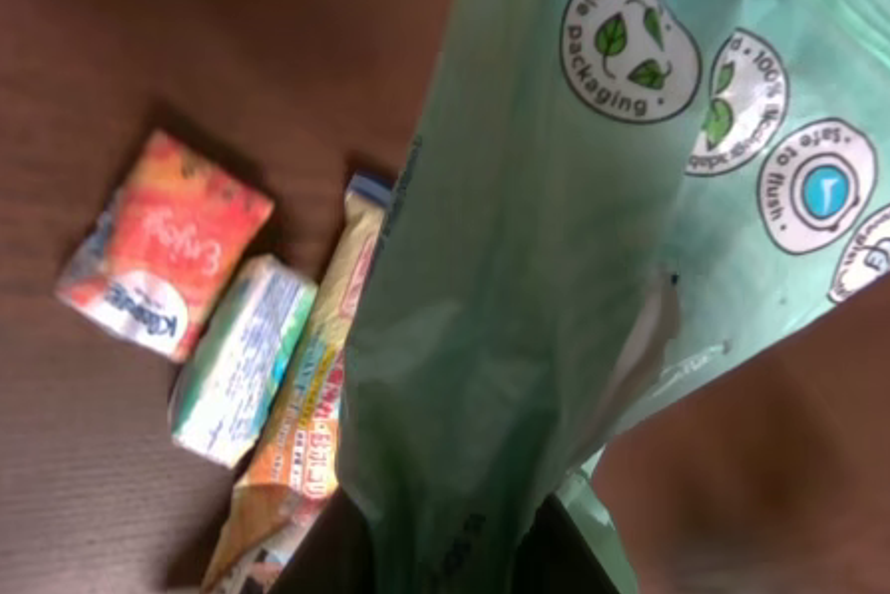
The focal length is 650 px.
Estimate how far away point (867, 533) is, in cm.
47.2
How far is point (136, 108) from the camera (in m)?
0.264
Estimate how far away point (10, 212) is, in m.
0.246
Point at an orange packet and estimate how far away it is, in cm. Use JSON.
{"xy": [180, 222], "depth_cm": 24.4}
